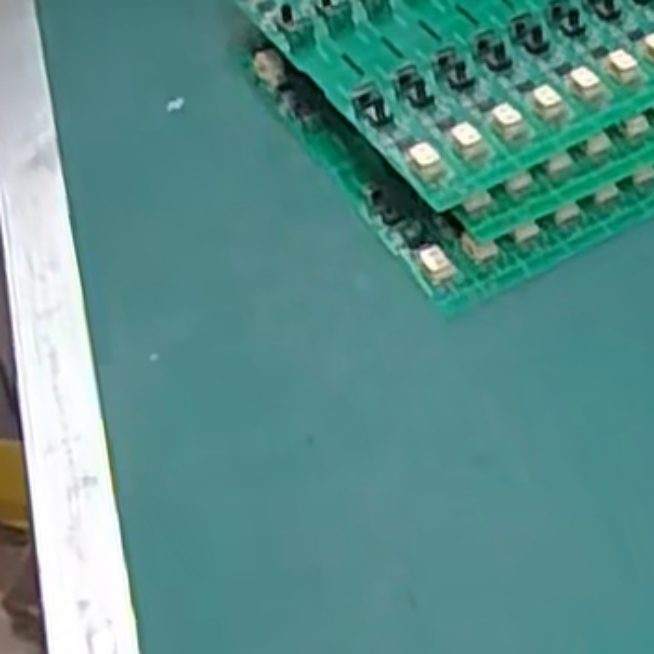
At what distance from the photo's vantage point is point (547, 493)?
330 millimetres

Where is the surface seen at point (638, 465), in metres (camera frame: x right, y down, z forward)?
(0.077, 0.034, 0.330)

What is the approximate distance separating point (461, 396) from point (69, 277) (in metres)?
0.12

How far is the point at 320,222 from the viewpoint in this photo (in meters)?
0.40

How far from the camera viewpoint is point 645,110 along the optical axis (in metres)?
0.39

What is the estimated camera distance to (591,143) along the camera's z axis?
0.39 meters

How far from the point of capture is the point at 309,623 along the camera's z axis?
315 mm

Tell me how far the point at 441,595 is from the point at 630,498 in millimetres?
52

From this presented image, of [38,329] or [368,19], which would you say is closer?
[38,329]

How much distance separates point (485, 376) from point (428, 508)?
4.2 cm

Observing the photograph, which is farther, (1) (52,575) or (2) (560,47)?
(2) (560,47)

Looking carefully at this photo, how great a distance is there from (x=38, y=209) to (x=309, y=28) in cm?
9.9

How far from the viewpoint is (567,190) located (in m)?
0.39

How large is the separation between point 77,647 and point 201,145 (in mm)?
176

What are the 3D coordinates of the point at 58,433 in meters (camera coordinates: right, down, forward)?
(-0.067, 0.027, 0.354)

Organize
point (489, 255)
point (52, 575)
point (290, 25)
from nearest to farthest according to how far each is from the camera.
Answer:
1. point (52, 575)
2. point (489, 255)
3. point (290, 25)

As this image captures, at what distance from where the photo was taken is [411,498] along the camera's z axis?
0.33 metres

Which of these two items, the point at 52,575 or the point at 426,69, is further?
the point at 426,69

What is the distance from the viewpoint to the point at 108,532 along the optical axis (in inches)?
13.36

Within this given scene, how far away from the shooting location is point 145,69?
1.509 feet

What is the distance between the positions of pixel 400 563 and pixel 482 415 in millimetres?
46

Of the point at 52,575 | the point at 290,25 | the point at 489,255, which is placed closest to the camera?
the point at 52,575

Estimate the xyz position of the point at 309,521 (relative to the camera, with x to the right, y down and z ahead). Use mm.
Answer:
(-4, 47, 334)
